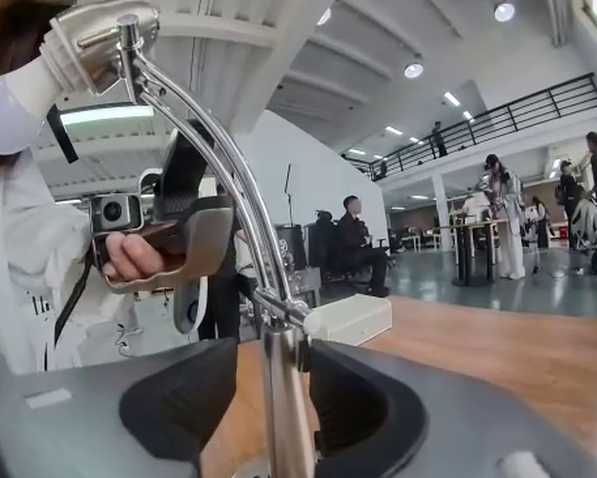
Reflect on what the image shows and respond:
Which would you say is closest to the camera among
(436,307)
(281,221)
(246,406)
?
(246,406)

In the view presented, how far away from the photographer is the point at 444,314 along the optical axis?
56.7 centimetres

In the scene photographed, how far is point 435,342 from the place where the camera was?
415mm

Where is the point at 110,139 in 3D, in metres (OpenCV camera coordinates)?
(-2.820, -1.579, 2.036)

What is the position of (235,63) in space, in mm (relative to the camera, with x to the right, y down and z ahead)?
(-580, -1792, 1547)

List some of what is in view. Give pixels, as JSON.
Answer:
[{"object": "railed balcony", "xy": [489, 124]}]

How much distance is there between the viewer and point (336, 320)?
48.0 cm

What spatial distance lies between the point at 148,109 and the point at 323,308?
7.768ft

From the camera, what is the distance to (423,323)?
0.536m

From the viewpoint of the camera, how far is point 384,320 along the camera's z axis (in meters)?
0.527

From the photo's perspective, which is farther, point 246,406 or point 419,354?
point 419,354

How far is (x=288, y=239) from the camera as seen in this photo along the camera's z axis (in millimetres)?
2917

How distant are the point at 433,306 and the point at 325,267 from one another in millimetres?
2020

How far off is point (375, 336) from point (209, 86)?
8.728ft

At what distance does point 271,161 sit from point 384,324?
3.161 m

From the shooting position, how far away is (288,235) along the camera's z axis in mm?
2923

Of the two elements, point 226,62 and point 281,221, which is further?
point 281,221

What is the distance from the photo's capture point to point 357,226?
8.105ft
